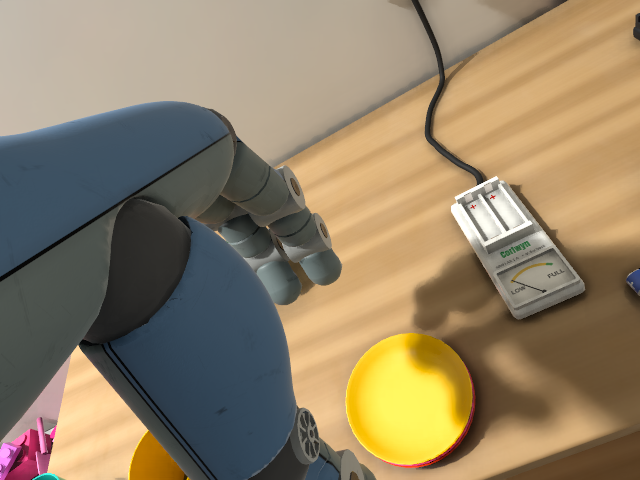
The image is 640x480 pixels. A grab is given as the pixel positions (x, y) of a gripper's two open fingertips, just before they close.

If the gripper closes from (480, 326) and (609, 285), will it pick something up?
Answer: No

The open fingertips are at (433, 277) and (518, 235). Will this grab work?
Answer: No

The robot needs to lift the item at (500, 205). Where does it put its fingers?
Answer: [[466, 265], [555, 223]]

